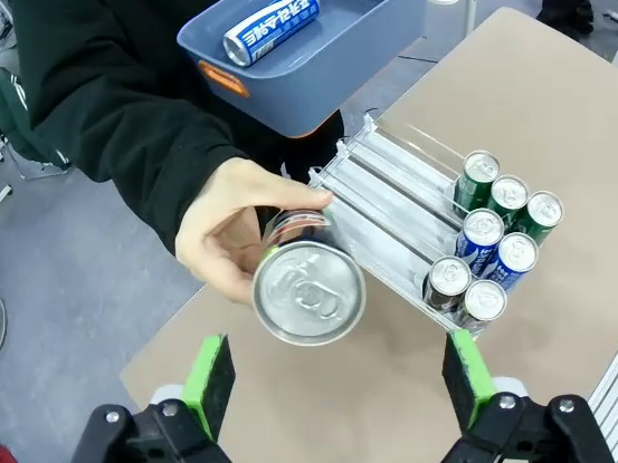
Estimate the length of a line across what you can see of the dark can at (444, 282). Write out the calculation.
Physical size ≈ 5.0 cm
Endpoints: (428, 274), (464, 292)
Size in the image = √((464 − 428)² + (292 − 274)²) = 40 px
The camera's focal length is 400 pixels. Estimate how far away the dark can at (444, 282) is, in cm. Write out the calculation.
Depth = focal length × physical size / size in the image = 400 × 5.0 / 40 = 50.0 cm
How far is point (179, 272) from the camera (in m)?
1.649
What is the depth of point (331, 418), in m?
0.535
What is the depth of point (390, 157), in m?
0.703
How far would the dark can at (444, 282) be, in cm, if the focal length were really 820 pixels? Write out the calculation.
Depth = focal length × physical size / size in the image = 820 × 5.0 / 40 = 102.5 cm
